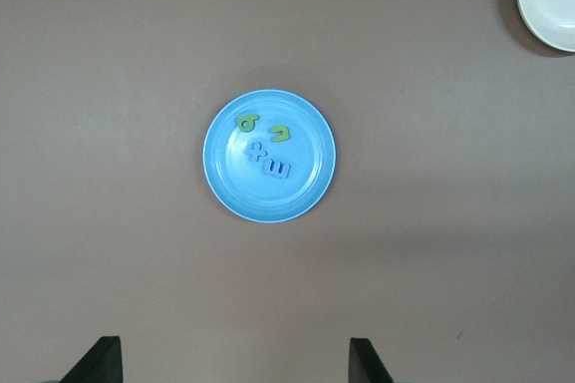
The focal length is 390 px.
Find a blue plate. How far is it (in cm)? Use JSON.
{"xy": [311, 184], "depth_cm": 59.9}
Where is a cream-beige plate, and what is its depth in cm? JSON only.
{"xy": [550, 11], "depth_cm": 55.1}
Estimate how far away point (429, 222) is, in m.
0.618
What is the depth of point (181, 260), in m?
0.635
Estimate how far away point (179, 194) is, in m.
0.617
